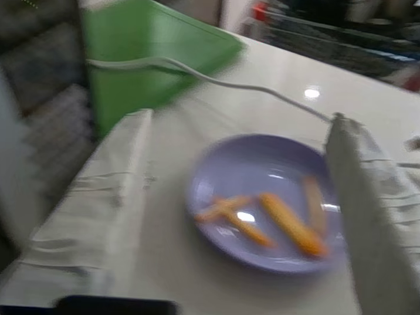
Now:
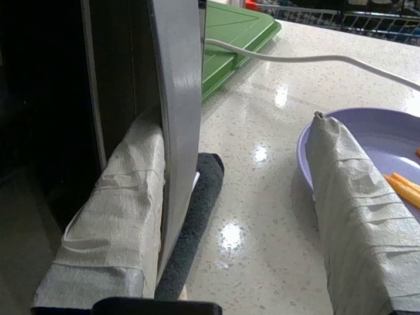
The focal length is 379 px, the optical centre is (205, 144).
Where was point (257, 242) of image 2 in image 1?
[143, 226]
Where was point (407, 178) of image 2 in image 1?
[283, 199]
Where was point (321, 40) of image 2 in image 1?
[279, 64]
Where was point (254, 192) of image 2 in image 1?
[158, 190]
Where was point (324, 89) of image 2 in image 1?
[258, 111]
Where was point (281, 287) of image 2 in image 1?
[145, 259]
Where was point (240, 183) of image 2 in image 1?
[151, 182]
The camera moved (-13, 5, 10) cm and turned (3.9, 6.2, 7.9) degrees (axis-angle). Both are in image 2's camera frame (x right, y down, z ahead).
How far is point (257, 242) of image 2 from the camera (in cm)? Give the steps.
In image 1: (143, 226)
Lens distortion: small
Corrected for the turn = (143, 226) rotated by (-3.9, -6.2, -7.9) degrees = (113, 267)
Disparity in x = 113 - 257 = -144 px
Pixels from centre = 113 - 205 = -92 px
Depth = (focal length * move right - pixels from centre * move ahead) / disparity = (379 * (-13) - (-92) * 10) / (-144) = (-4927 - (-920)) / (-144) = -4007 / (-144) = 27.8 cm
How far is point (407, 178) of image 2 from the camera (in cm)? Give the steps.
In image 1: (283, 199)
Lens distortion: small
Corrected for the turn = (283, 199) rotated by (-3.9, -6.2, -7.9) degrees = (250, 216)
Disparity in x = 250 - 407 = -157 px
Pixels from centre = 250 - 205 = 45 px
Depth = (focal length * move right - pixels from centre * move ahead) / disparity = (379 * (-13) - 45 * 10) / (-157) = (-4927 - 450) / (-157) = -5377 / (-157) = 34.2 cm
